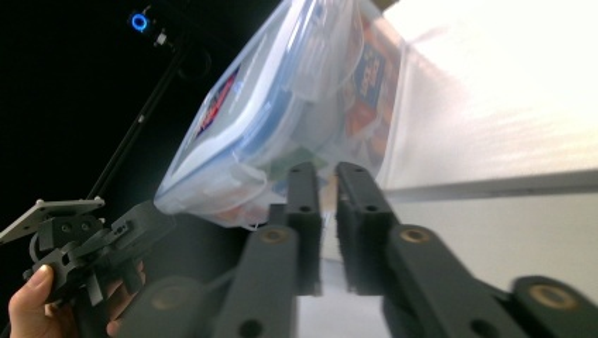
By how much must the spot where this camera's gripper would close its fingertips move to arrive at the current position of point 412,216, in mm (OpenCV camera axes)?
(123, 45, 238)

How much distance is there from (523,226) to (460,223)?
54mm

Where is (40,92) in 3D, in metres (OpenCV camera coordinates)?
(-0.874, -0.264, 1.031)

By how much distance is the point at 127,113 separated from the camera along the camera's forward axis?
1202mm

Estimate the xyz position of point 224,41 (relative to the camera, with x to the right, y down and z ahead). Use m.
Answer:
(-0.344, -0.608, 1.445)

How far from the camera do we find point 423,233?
0.234ft

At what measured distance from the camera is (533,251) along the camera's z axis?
0.239m

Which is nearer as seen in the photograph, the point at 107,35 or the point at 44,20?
the point at 44,20

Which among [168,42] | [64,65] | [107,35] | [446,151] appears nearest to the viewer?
[446,151]

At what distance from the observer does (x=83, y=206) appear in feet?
0.978

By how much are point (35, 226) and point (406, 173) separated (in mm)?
322

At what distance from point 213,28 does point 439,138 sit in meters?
1.492

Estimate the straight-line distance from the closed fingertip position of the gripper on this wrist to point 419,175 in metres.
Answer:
0.048

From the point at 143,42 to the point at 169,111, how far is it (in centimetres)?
32.5

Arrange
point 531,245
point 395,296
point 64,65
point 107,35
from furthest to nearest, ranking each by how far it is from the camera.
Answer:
point 107,35 → point 64,65 → point 531,245 → point 395,296

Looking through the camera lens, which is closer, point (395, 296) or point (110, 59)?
point (395, 296)

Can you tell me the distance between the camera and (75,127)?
3.547ft

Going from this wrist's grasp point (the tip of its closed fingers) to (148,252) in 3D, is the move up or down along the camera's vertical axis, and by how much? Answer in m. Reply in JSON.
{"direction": "down", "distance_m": 0.067}

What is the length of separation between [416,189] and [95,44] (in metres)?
1.427

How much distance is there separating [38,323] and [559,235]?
1.327ft

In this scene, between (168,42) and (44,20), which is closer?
(44,20)

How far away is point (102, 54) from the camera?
118.5cm

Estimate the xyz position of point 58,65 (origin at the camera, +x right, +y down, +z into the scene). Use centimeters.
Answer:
(-85.0, -37.1, 107.9)

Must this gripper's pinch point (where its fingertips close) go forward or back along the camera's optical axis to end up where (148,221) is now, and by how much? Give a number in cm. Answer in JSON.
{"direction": "forward", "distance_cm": 12.3}

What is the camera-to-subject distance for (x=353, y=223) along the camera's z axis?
0.084 m

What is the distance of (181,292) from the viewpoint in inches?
2.17

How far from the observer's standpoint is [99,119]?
1.135m
